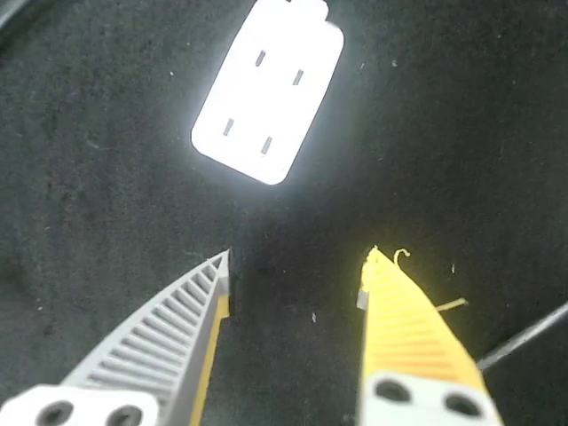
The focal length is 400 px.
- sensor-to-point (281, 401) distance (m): 0.14
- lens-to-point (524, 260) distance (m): 0.14
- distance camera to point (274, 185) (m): 0.14
